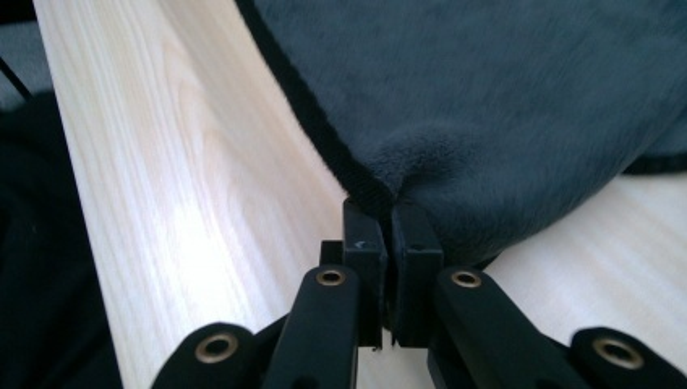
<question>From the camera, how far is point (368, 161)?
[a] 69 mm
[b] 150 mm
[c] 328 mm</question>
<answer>[b]</answer>
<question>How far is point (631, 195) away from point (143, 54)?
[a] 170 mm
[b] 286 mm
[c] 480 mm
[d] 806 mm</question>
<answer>[b]</answer>
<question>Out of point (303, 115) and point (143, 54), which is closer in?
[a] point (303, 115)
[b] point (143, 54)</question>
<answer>[a]</answer>
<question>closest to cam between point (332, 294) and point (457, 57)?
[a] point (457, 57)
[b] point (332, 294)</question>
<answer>[b]</answer>
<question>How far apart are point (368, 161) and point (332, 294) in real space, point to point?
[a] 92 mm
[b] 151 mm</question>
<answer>[a]</answer>
